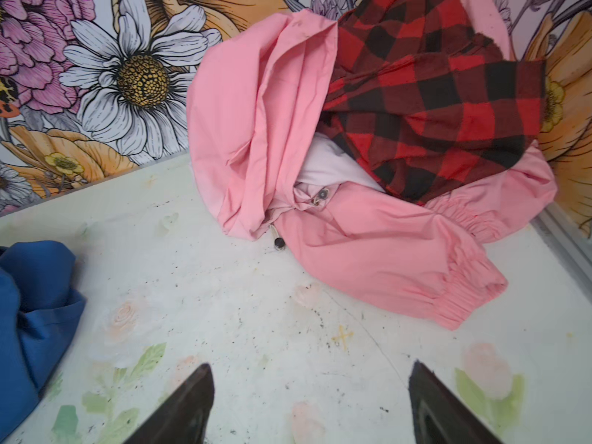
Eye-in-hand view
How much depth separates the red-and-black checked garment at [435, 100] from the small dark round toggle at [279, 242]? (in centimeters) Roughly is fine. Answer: 9
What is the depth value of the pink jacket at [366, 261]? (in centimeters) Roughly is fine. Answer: 26
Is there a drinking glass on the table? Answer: No, there is no drinking glass on the table.
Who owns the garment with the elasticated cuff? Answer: The photo can't tell us who owns that garment.
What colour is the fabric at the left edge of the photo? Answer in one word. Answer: Blue
